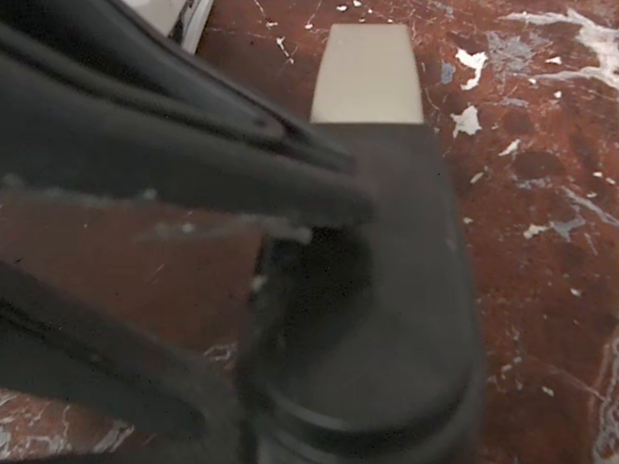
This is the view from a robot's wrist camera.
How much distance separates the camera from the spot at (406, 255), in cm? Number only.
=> 7.7
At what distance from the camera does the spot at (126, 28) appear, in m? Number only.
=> 0.081
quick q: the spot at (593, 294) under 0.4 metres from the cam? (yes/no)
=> Yes
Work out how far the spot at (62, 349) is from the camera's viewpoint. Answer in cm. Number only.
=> 10.1
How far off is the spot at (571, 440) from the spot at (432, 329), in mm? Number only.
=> 107
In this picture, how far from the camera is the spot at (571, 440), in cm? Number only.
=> 15.4
